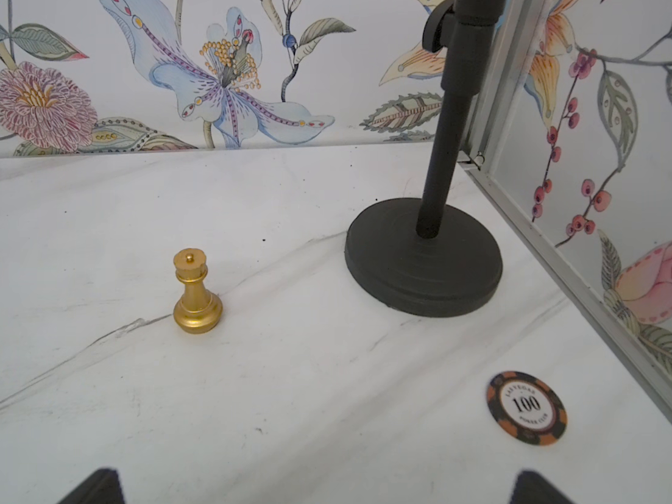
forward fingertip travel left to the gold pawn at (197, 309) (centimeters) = 14.6
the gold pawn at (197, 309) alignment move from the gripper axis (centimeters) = 7.3 left, 4.2 down
